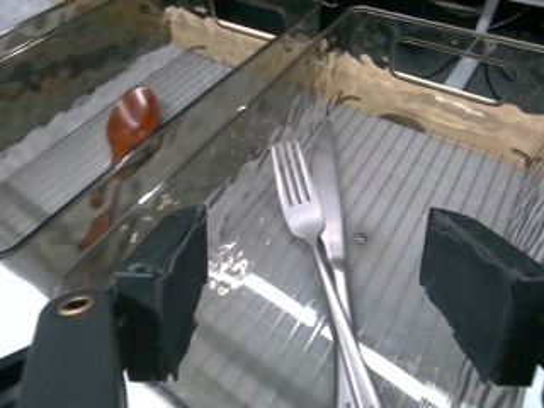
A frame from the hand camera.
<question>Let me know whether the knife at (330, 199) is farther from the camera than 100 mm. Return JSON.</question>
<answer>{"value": true}</answer>
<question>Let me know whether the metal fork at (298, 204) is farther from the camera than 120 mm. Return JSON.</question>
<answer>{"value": true}</answer>
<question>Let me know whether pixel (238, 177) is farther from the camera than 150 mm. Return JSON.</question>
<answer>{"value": true}</answer>
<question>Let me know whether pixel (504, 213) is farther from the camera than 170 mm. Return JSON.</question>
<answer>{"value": true}</answer>
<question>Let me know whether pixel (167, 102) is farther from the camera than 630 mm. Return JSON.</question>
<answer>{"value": false}</answer>
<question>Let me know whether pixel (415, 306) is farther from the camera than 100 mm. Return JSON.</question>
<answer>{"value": true}</answer>
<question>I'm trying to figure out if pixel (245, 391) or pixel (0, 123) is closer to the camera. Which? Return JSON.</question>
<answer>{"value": "pixel (245, 391)"}</answer>
